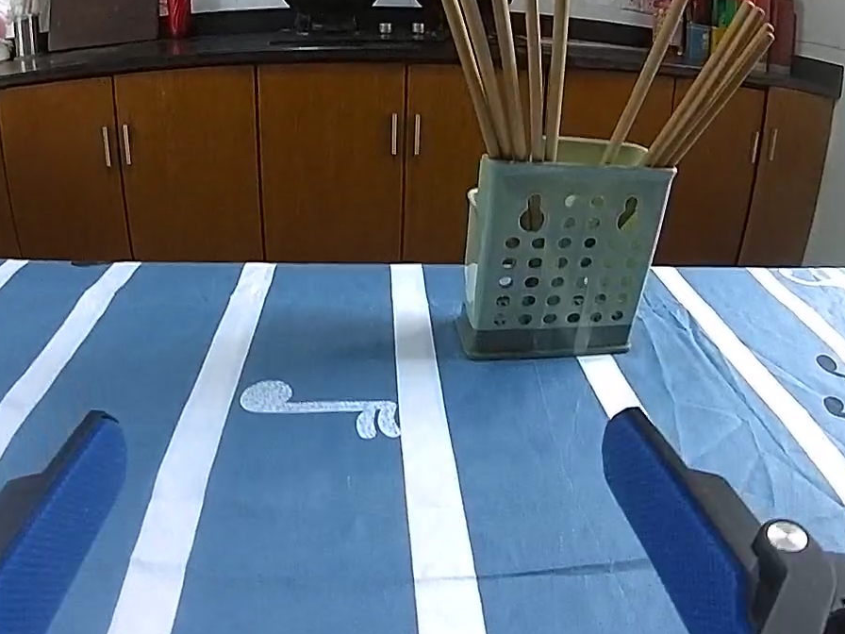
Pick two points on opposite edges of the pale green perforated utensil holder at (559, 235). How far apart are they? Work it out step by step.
Real size ≈ 15.8 cm
Opposite edges: (558, 355), (575, 138)
Size in the image = √((575 - 558)² + (355 - 138)²) = 218 px
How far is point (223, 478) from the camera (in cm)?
29.2
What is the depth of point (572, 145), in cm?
39.4
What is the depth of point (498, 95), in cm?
30.6
